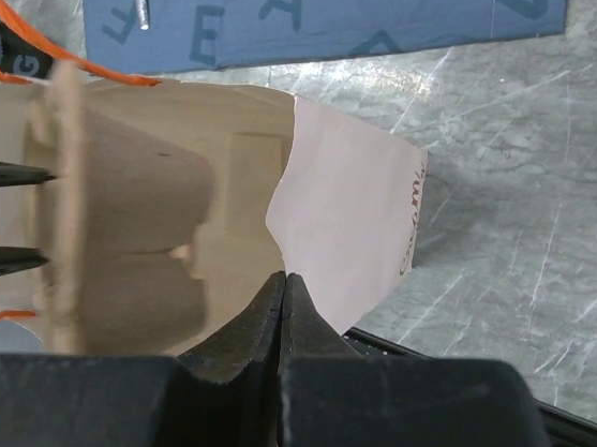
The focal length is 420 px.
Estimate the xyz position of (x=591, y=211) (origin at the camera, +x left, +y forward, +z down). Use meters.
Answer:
(-0.228, 0.324, -0.009)

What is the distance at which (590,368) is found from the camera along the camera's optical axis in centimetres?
33.9

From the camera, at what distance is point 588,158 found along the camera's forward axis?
1.051 ft

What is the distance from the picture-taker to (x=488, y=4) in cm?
33.2

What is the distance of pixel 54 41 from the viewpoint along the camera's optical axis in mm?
545

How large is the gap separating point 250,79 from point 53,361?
1.417 ft

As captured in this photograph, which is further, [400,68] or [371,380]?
[400,68]

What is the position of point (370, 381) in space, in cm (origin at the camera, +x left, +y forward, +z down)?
(-0.6, 3.2, 1.2)

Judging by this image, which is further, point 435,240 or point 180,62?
point 180,62

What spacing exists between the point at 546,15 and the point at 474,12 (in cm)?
5.2

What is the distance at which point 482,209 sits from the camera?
1.172 ft

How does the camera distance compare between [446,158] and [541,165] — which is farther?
[446,158]

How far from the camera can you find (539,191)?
1.107ft

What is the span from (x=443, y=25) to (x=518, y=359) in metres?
0.29

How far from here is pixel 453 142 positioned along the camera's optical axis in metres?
0.36

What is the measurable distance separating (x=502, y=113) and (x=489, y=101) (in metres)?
0.01

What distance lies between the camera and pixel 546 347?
351 millimetres
